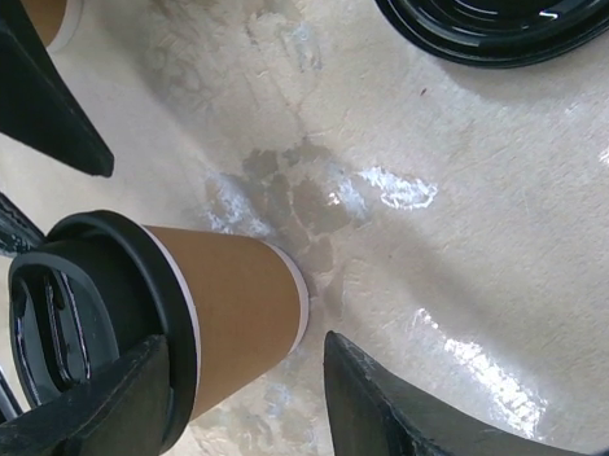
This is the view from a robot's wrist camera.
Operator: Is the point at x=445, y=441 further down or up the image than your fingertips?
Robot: The point at x=445, y=441 is further down in the image.
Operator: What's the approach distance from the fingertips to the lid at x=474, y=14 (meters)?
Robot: The forward offset of the lid at x=474, y=14 from the gripper's fingertips along the gripper's axis is 0.084 m.
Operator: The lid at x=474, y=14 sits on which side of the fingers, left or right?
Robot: Measured against the claw, the lid at x=474, y=14 lies right.
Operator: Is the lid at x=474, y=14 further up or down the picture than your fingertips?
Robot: The lid at x=474, y=14 is further up in the picture.
